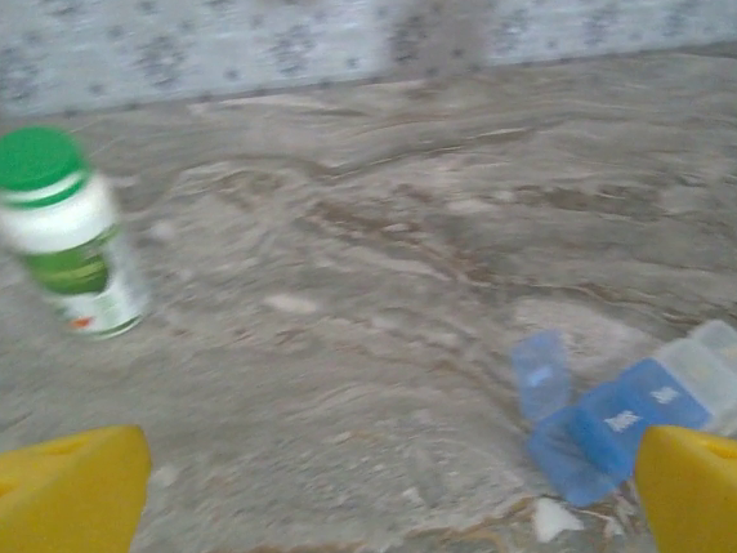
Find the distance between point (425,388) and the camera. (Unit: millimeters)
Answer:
272
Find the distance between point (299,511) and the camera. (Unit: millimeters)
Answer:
229
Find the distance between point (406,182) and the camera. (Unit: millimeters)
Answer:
393
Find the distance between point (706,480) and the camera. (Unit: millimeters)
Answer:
73
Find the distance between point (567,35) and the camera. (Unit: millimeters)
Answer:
546
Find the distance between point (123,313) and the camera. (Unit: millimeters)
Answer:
279
